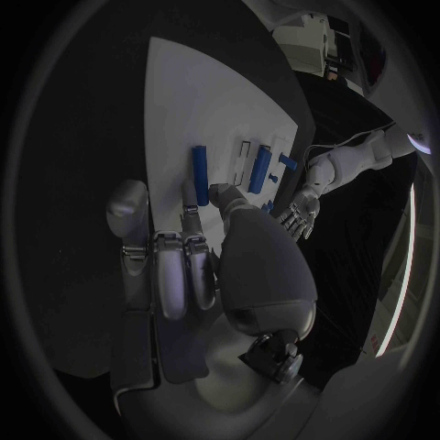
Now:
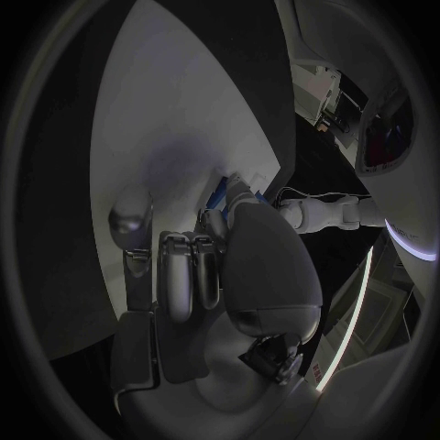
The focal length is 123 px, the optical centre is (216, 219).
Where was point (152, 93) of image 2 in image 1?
[176, 94]
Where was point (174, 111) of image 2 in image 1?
[194, 102]
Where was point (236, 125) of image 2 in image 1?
[241, 97]
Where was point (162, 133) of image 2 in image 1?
[189, 120]
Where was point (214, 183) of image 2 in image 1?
[238, 152]
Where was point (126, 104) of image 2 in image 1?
[162, 106]
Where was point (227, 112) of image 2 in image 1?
[231, 90]
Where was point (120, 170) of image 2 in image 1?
[165, 153]
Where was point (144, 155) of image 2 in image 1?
[180, 138]
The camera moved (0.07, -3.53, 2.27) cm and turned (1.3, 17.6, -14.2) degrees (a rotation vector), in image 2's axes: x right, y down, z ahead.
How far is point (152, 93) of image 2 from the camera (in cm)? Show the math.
In image 1: (176, 94)
Lens distortion: too large to triangulate
Estimated depth ≈ 5.1 cm
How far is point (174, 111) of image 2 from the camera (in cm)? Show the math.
In image 1: (194, 102)
Lens distortion: too large to triangulate
Estimated depth ≈ 6.8 cm
